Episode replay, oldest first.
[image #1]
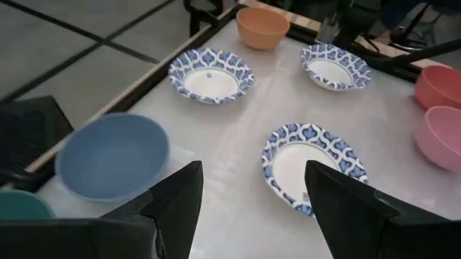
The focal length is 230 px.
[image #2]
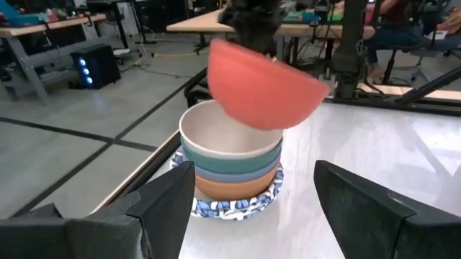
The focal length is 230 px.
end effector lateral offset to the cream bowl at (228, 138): left: 1.9 cm
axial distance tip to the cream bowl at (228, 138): 28.8 cm
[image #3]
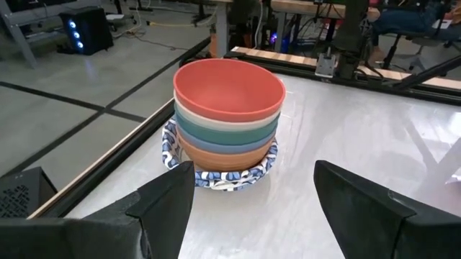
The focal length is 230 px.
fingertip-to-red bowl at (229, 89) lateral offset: left: 1.7 cm
